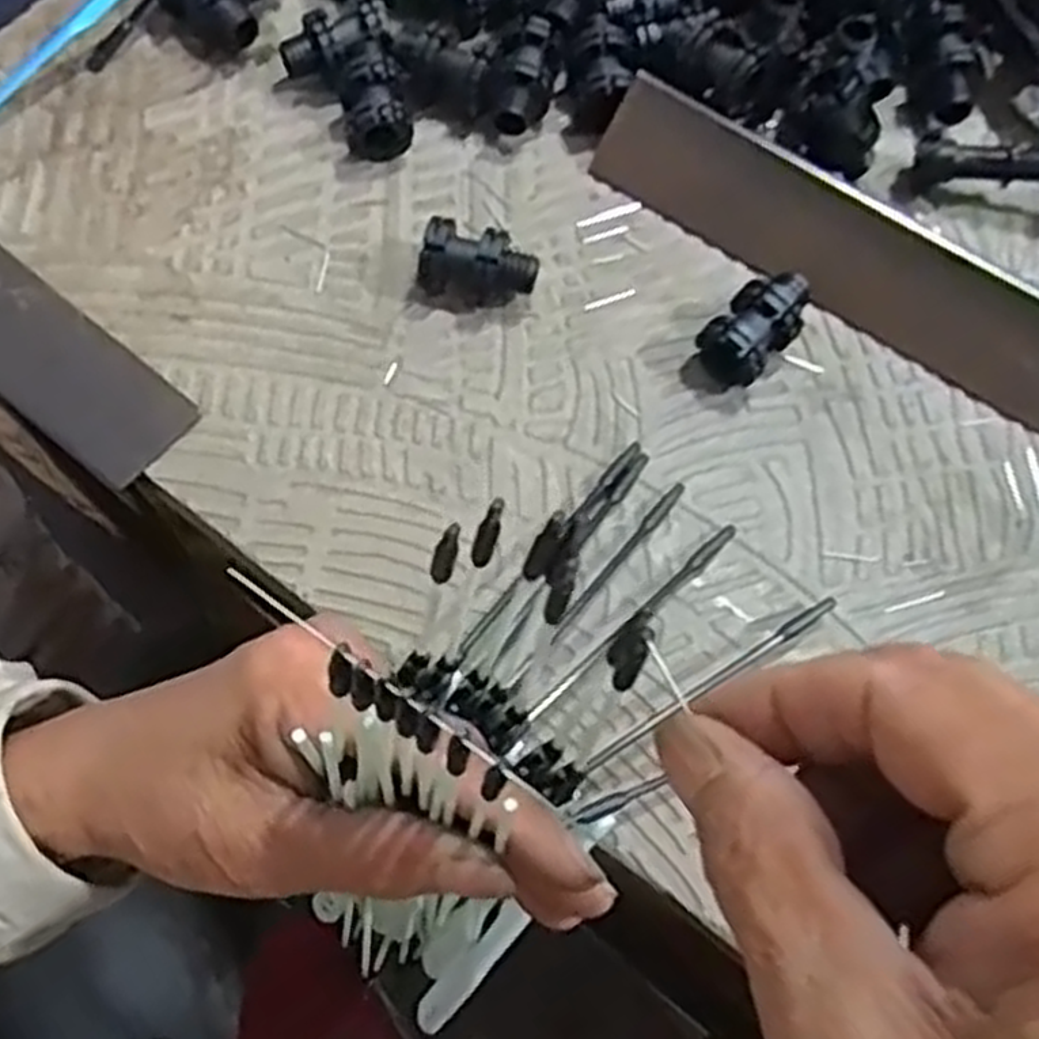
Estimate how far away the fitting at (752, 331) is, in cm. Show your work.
Endpoints: (803, 278), (708, 375)
Real span: about 4.4 cm
Apparent span = sqrt((803 - 708)^2 + (375 - 278)^2) = 136 px
Focal length: about 1050 px
Depth = focal length * real span / apparent span = 1050 * 4.4 / 136 = 34.0 cm
